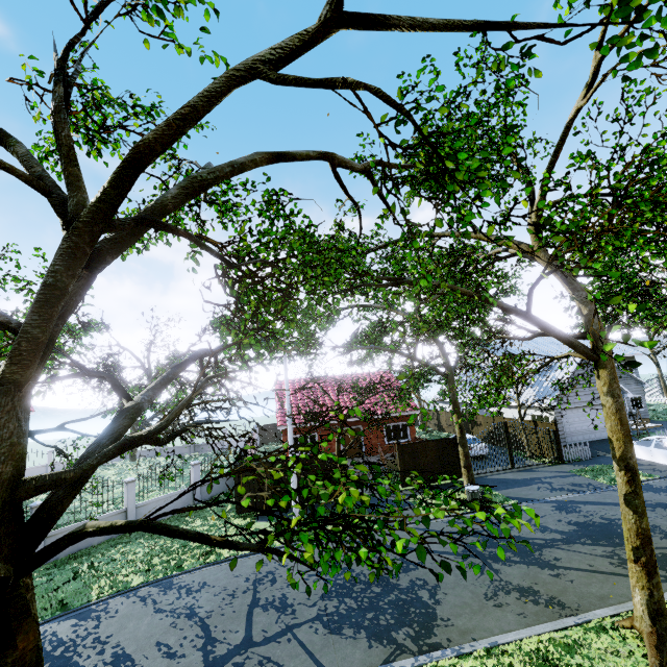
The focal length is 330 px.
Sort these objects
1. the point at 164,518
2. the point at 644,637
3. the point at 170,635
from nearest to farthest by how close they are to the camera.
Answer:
the point at 644,637 < the point at 170,635 < the point at 164,518

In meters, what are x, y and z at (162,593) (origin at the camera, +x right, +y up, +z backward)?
(-5.75, -8.72, -11.18)

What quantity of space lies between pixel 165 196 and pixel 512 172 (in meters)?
4.72

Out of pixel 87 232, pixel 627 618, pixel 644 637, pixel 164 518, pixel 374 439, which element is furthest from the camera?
pixel 374 439

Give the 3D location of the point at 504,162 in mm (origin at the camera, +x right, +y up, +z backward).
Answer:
(2118, 2118, -4121)

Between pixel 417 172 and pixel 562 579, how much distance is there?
41.4ft

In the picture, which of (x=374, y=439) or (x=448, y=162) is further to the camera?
(x=374, y=439)

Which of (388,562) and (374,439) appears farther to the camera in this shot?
(374,439)

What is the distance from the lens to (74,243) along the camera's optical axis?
3.61 metres

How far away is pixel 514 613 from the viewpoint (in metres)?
8.69

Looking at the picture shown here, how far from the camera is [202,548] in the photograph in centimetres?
1394

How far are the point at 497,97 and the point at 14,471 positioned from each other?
1184cm

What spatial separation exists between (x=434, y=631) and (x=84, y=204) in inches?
457

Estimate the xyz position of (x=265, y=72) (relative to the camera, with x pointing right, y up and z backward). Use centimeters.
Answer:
(-72, 275, -352)

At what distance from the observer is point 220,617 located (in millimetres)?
9641

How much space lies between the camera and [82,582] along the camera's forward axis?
39.8ft

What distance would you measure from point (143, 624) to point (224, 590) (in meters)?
2.34

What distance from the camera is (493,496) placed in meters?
16.2

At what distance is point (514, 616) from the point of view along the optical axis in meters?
8.58

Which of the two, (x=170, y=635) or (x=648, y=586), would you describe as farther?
(x=170, y=635)

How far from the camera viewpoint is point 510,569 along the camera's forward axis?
417 inches

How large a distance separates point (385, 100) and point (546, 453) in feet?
83.2

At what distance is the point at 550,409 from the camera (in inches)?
938
